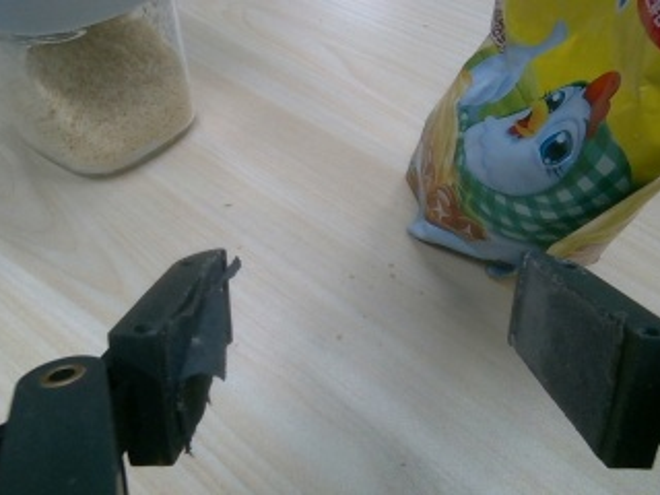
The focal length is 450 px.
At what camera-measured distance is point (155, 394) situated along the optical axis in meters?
0.066

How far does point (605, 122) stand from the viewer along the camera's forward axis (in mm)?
103

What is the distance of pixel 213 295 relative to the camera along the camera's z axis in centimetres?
8.8

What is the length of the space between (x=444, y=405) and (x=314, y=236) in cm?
8.4

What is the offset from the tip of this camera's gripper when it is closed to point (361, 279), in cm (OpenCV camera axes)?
(0.4, 0.6, 6.8)

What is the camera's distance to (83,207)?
195mm

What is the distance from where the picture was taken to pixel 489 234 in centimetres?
15.3

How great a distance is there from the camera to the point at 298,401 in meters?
0.150

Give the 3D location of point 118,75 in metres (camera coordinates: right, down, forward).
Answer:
(-0.086, -0.070, 0.181)

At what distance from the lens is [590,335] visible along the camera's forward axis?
0.075 m

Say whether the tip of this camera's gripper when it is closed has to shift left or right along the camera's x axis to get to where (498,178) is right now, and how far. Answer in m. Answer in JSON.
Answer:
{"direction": "right", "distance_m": 0.043}

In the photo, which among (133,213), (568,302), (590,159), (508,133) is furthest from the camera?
(133,213)

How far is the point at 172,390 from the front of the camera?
0.068 meters

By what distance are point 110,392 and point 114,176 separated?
17.1 cm

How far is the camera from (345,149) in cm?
22.7

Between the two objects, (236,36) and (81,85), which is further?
(236,36)

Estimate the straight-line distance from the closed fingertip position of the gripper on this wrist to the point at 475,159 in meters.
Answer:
0.062

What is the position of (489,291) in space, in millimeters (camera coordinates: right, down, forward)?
(64, 18, 180)

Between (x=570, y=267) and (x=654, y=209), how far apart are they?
0.165 meters

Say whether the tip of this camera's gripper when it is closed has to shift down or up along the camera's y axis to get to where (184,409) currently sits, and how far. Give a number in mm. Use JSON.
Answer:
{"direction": "down", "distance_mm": 20}

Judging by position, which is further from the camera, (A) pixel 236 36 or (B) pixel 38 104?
(A) pixel 236 36

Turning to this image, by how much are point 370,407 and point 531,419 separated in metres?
0.055

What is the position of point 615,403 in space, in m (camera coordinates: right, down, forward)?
(0.044, 0.024, 0.069)

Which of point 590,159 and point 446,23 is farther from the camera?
point 446,23

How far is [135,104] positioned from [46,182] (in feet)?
0.185

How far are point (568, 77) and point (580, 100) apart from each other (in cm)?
1.0

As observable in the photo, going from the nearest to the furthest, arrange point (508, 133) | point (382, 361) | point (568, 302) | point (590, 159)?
point (568, 302) → point (590, 159) → point (508, 133) → point (382, 361)
